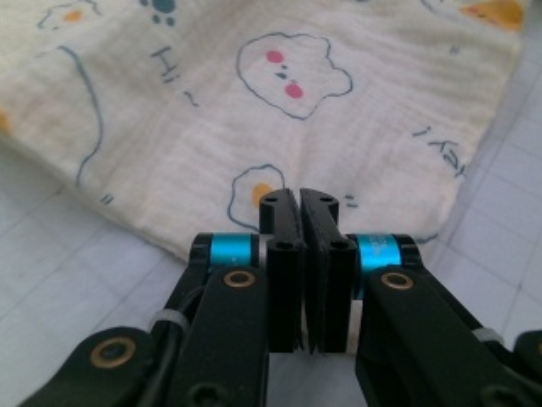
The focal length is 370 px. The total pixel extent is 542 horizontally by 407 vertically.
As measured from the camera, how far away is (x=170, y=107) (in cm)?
14.9

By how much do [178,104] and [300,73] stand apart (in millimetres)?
56

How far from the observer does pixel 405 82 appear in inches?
6.49

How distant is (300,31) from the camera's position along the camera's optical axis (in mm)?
180

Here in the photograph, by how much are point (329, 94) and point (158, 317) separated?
0.123m

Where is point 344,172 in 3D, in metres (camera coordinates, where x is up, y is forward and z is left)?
(0.011, 0.124, -0.025)

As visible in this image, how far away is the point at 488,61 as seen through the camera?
169 mm

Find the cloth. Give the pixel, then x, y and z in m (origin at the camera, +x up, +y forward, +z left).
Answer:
(197, 111), at (0.038, 0.150, 0.030)

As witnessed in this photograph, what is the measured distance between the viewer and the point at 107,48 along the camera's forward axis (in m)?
0.142

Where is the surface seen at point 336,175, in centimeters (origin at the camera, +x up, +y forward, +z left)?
(0.9, 12.3, -2.2)

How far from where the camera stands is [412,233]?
0.395ft

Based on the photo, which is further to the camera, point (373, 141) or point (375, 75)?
point (375, 75)

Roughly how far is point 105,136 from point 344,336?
0.356ft

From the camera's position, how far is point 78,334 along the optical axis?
0.343 ft

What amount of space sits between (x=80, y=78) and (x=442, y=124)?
14.4cm

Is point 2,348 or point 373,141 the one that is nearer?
point 2,348

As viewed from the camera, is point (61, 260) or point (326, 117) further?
point (326, 117)

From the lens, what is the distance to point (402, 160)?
0.132m
